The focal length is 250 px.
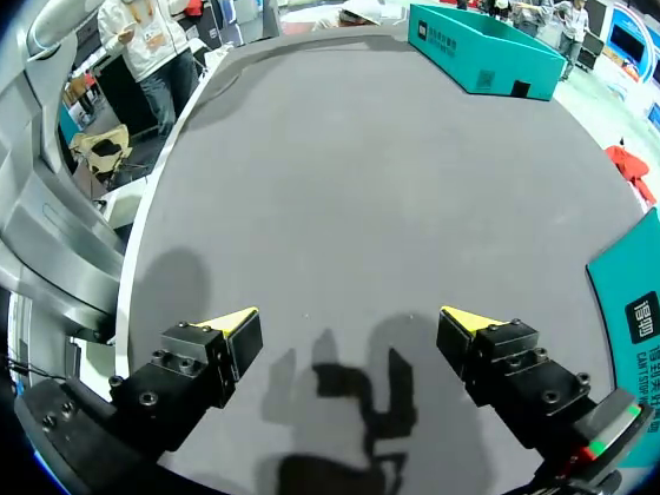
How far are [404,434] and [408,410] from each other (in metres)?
0.025

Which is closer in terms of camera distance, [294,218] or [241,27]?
[294,218]

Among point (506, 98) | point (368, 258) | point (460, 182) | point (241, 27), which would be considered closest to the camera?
point (368, 258)

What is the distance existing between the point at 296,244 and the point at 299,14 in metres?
4.310

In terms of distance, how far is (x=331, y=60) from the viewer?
1.639 feet

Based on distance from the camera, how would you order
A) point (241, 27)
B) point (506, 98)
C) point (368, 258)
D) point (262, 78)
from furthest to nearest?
point (241, 27)
point (262, 78)
point (506, 98)
point (368, 258)

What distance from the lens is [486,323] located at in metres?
0.082

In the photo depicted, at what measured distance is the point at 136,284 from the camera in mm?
272

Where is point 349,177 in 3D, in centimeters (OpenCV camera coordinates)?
(2.4, -8.8, 30.6)

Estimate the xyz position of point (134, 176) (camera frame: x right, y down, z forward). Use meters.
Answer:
(-1.608, -0.524, 1.517)

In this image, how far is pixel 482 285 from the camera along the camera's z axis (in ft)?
0.730

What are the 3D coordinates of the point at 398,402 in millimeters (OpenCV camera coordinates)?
(58, 140, 186)

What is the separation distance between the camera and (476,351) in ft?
0.239

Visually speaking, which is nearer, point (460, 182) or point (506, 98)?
point (460, 182)

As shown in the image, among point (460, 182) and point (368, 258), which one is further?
point (460, 182)

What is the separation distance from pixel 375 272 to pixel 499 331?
0.177 metres

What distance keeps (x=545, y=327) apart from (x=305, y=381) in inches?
10.06

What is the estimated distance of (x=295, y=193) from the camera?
30.4 centimetres

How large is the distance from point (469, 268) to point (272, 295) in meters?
0.206

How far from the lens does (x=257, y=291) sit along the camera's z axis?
0.825 ft

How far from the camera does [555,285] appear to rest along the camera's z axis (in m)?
0.203

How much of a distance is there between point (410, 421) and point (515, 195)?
30.3cm

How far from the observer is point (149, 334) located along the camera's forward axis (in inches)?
9.40
